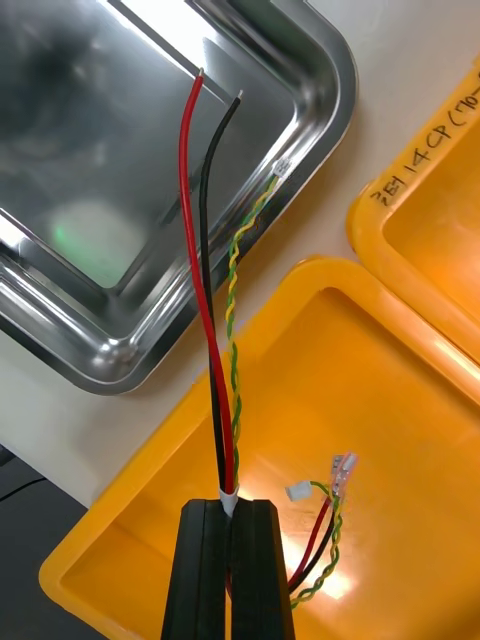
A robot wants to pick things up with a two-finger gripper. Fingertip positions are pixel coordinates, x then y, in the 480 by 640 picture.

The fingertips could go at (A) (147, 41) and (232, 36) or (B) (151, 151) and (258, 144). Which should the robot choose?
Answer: B

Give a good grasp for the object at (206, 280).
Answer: [[163, 179], [233, 173]]

